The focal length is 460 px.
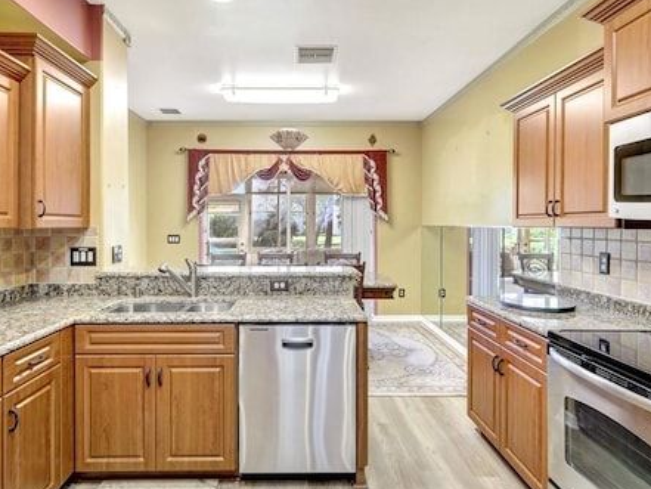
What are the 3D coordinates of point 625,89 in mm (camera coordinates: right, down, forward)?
(1246, -650, 1951)

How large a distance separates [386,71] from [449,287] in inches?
121

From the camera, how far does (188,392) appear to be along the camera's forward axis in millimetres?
2404

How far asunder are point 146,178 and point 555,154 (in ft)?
16.9

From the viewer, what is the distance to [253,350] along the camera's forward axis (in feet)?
7.93

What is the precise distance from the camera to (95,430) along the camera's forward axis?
7.86 feet

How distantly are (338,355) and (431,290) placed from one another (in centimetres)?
414

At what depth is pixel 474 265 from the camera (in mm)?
5713

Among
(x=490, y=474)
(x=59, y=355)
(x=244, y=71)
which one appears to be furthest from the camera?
(x=244, y=71)

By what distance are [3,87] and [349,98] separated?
3.54 meters

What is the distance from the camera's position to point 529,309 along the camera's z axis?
2.57 meters

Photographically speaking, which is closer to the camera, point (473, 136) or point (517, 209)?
point (517, 209)

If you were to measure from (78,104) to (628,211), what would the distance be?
296cm

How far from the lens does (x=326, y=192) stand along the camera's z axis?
21.0 feet

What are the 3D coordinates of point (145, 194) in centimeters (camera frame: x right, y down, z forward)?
(-245, -69, 611)

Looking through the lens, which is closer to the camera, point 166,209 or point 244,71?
point 244,71

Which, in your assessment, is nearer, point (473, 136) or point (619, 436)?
point (619, 436)

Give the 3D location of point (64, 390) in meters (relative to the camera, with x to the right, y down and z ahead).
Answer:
(-1.31, 0.73, 2.28)

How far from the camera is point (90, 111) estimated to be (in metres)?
2.87

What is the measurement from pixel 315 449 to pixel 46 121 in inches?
89.6

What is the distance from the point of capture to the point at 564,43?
2945mm

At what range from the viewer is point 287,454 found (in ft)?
8.15

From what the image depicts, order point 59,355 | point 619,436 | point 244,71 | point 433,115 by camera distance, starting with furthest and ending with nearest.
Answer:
point 433,115 > point 244,71 > point 59,355 > point 619,436
